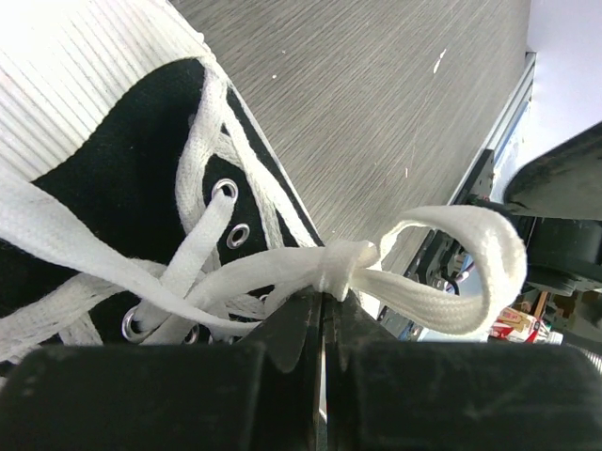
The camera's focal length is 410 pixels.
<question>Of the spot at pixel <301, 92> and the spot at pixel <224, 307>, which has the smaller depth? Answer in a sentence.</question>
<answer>Depth-wise, of the spot at pixel <301, 92> and the spot at pixel <224, 307>, the nearer is the spot at pixel <224, 307>.</answer>
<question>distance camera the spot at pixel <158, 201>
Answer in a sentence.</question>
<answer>From the lens, the spot at pixel <158, 201> is about 0.098 m away.</answer>
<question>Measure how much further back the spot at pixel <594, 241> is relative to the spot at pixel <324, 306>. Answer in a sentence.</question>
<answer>The distance from the camera to the spot at pixel <594, 241> exceeds that to the spot at pixel <324, 306> by 0.236 m.</answer>
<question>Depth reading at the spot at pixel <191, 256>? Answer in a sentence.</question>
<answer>From the lens, the spot at pixel <191, 256> is about 0.101 m away.</answer>
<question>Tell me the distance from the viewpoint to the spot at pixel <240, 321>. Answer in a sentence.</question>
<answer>Measured from the camera, the spot at pixel <240, 321> is 0.116 m away.</answer>
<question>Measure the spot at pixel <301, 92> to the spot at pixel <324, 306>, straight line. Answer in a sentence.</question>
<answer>The vector from the spot at pixel <301, 92> to the spot at pixel <324, 306> has a length of 0.119 m.</answer>
